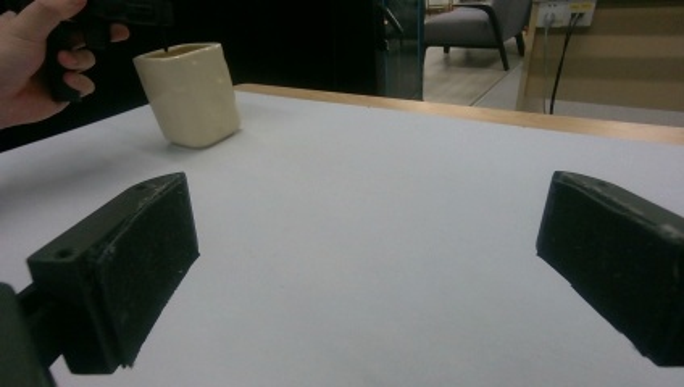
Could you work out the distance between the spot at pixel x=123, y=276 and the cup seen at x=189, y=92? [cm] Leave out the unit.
37.1

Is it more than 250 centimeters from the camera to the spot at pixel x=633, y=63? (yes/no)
No.

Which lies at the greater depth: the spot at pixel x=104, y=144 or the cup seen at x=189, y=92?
spot at pixel x=104, y=144

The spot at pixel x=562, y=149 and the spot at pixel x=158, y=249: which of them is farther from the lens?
spot at pixel x=562, y=149

